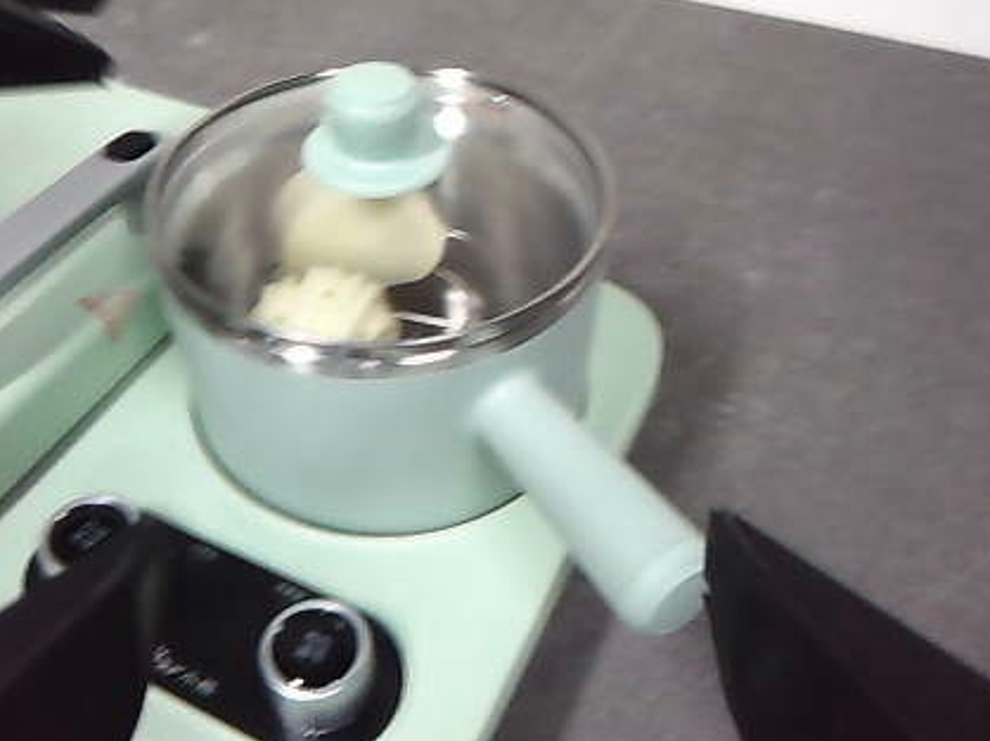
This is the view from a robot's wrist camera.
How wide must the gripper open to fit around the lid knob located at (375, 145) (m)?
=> 0.039
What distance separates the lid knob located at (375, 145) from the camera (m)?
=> 0.333
